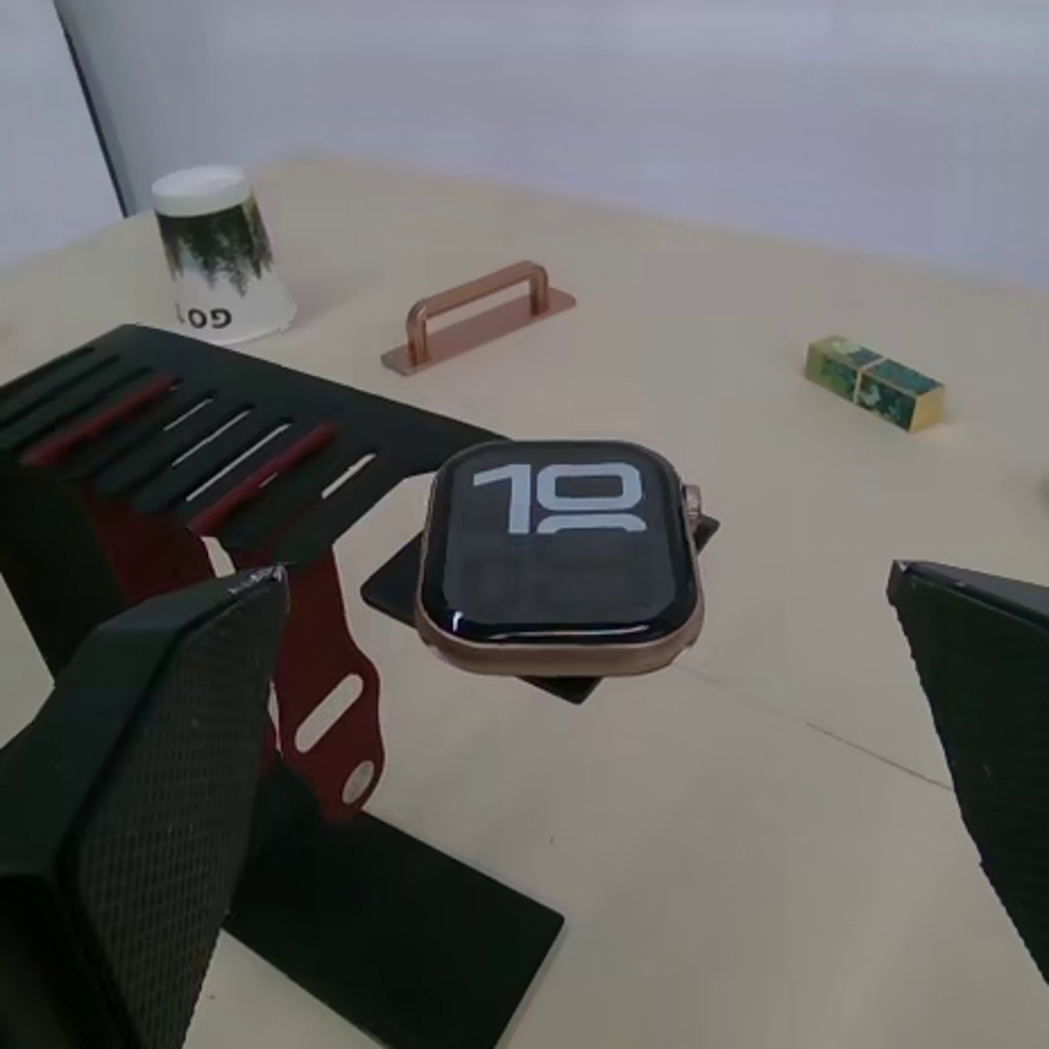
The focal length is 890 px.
In camera coordinates, the watch near (556, 572) has a depth of 4 in.
